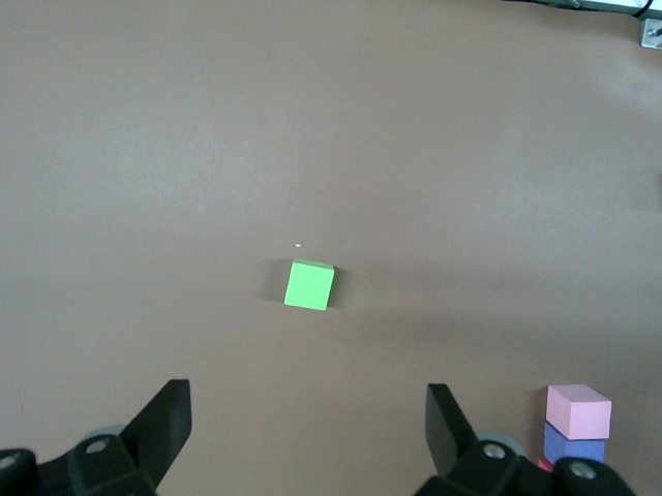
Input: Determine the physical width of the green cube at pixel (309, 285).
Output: around 0.059m
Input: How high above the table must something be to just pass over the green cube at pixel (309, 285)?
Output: around 0.060m
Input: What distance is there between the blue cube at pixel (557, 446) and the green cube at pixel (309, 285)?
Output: around 0.473m
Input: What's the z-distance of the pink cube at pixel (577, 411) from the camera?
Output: around 0.601m
